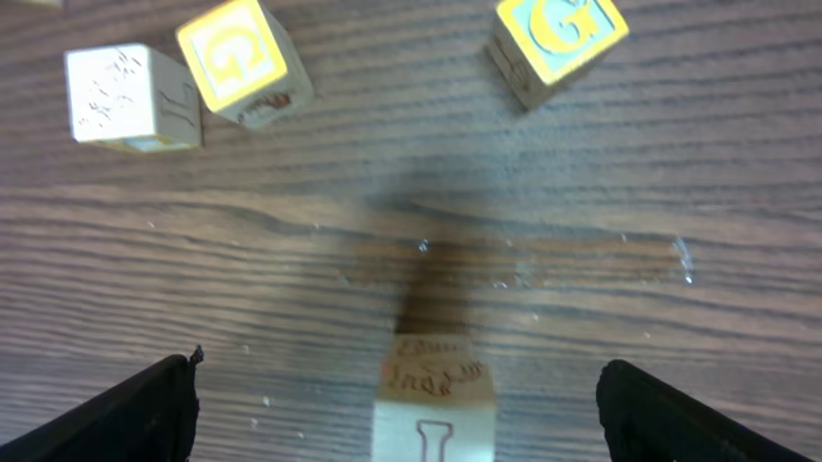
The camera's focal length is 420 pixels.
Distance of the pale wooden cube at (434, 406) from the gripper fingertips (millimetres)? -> 10
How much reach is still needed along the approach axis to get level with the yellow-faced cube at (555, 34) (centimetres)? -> 6.7
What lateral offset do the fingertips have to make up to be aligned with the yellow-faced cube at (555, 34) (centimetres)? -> 4.4 right
